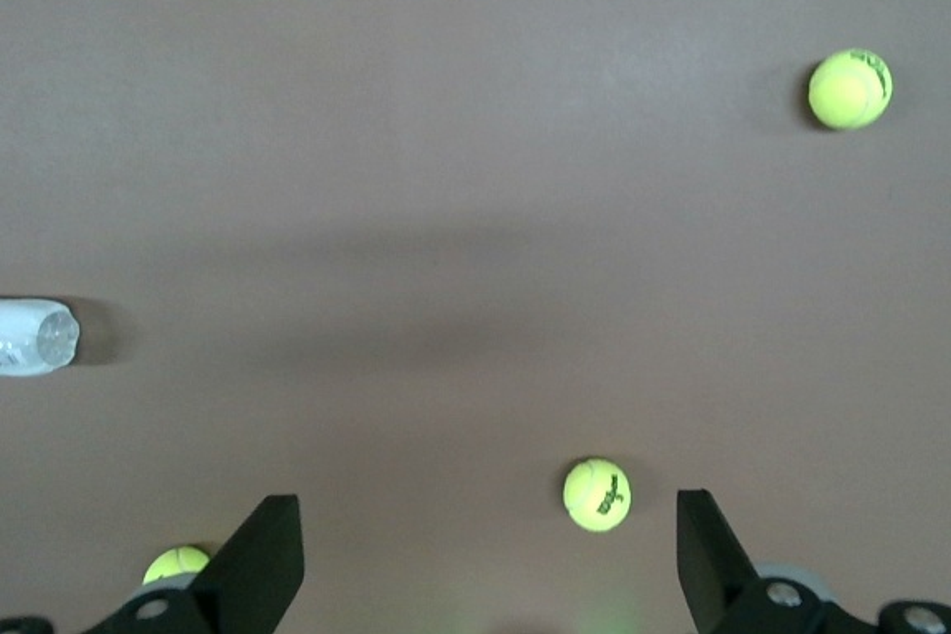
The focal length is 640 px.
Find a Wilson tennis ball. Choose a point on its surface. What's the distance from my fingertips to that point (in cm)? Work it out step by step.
Where the fingertips would meet: at (490, 501), depth ≈ 16.4 cm
Wilson tennis ball: at (849, 93), depth ≈ 54.8 cm
Forward = object depth − fingertip depth = 54.8 − 16.4 = 38.4 cm
Right of the fingertips ≈ 28.4 cm
Down from the fingertips ≈ -21.1 cm
Distance = √(forward² + right² + down²) = √(38.4² + 28.4² + (-21.1)²) = 52.2 cm
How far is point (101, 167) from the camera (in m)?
0.629
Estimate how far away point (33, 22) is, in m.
0.598
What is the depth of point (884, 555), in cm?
69.9
